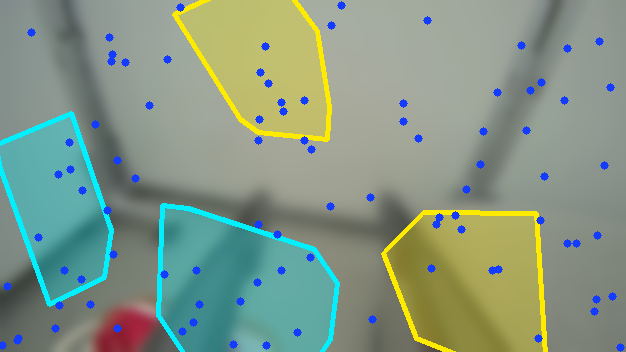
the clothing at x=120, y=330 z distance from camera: 348 millimetres.
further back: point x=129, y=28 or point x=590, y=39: Point x=129, y=28.
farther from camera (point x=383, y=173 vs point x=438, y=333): Point x=383, y=173.
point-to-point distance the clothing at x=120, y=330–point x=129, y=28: 609 millimetres.
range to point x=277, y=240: 762 millimetres.
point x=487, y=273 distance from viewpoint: 286 millimetres.
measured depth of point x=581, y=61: 488 millimetres.
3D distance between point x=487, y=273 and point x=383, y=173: 405 millimetres.
